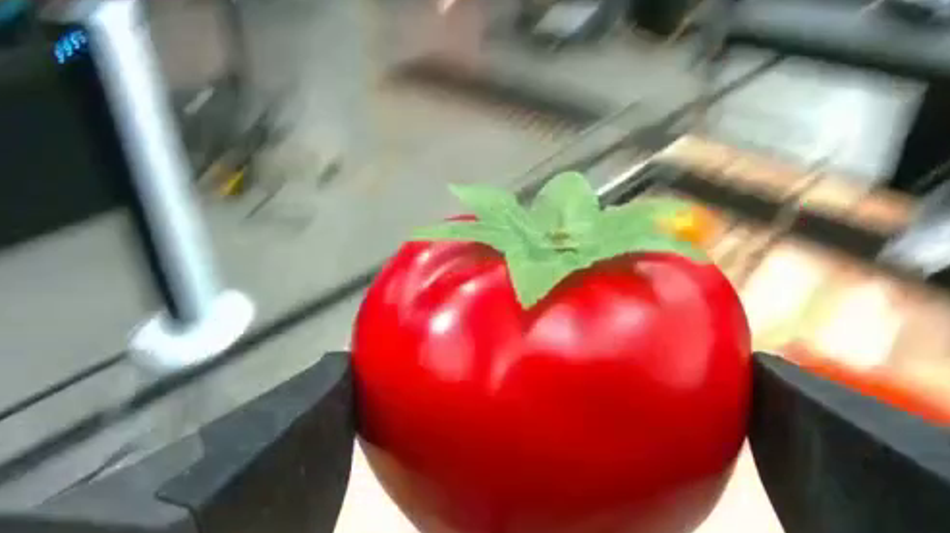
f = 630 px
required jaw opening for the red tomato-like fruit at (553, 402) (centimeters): 6.5
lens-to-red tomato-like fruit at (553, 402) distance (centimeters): 8.6
